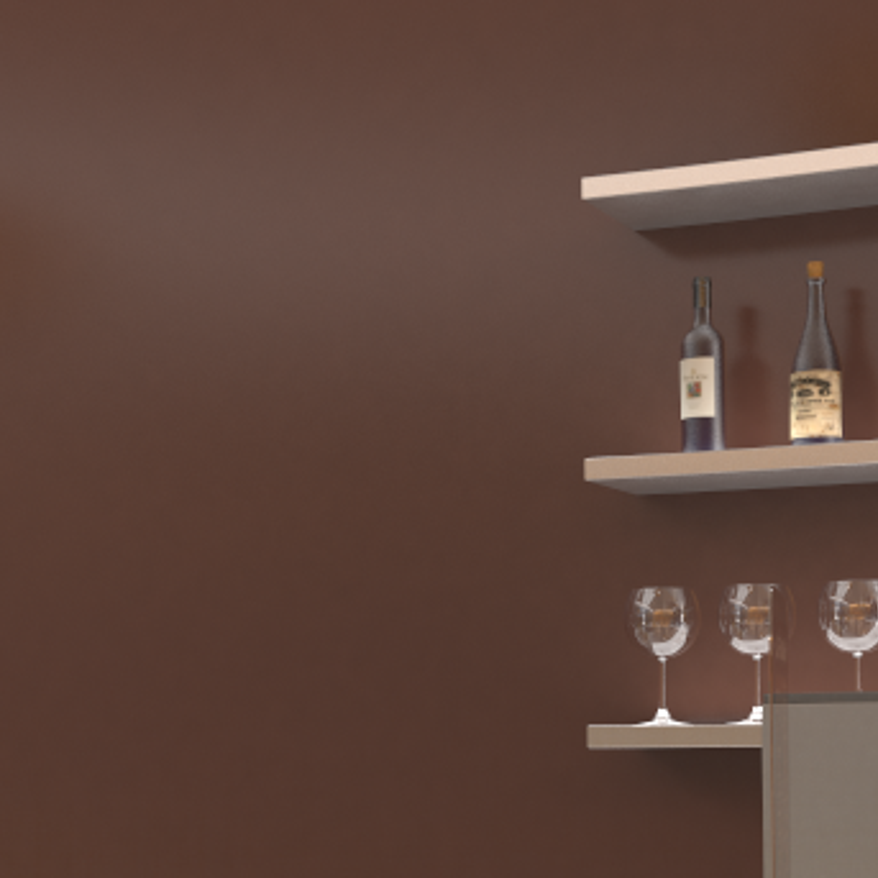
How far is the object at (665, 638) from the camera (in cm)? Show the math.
Opposite edges: (662, 586), (662, 726)
Physical span ≈ 22.6 cm
Apparent span = 726 - 586 = 140 px
Focal length ≈ 2270 px
Distance from the camera = focal length × physical span / apparent span = 2270 × 22.6 / 140 = 366.4 cm
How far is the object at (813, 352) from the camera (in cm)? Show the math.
Opposite edges: (816, 260), (816, 442)
Physical span ≈ 28.6 cm
Apparent span = 442 - 260 = 182 px
Distance from the camera = focal length × physical span / apparent span = 2270 × 28.6 / 182 = 356.7 cm
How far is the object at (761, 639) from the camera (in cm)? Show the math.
Opposite edges: (756, 582), (756, 723)
Physical span ≈ 22.3 cm
Apparent span = 723 - 582 = 141 px
Distance from the camera = focal length × physical span / apparent span = 2270 × 22.3 / 141 = 359.0 cm
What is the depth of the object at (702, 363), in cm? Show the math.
Opposite edges: (701, 277), (701, 451)
Physical span ≈ 27.9 cm
Apparent span = 451 - 277 = 174 px
Distance from the camera = focal length × physical span / apparent span = 2270 × 27.9 / 174 = 364.0 cm
